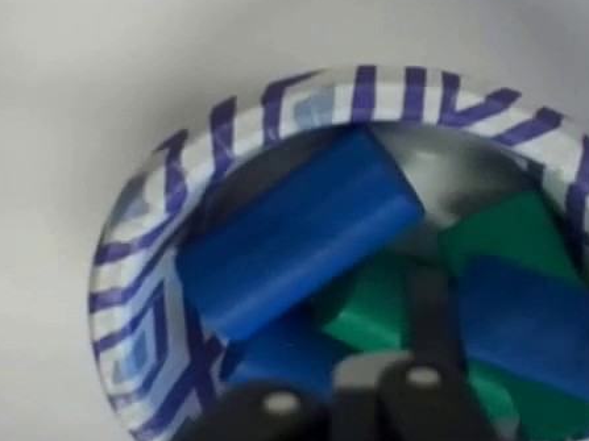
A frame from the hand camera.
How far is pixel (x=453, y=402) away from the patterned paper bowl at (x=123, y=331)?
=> 11.0cm
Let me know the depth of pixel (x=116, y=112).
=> 25.9cm
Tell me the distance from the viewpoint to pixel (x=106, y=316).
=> 21.2cm
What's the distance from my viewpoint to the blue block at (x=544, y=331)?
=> 16.9cm
